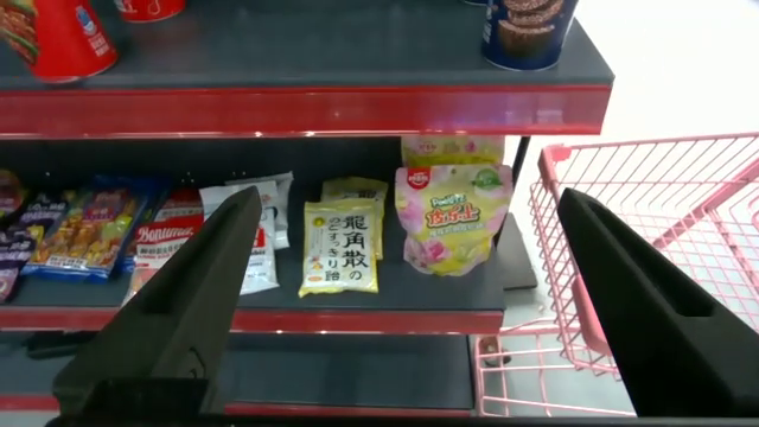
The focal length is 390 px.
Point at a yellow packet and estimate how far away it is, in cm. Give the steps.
Location: (338, 250)
Opposite edges: (304, 249), (372, 246)
Apparent size = sqrt((372 - 304)**2 + (249 - 246)**2) = 68 px
True size ~ 12.1 cm
Distance = focal length * true size / apparent size = 390 * 12.1 / 68 = 69.4 cm
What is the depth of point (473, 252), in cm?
65.5
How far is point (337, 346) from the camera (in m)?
1.045
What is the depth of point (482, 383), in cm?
99.6
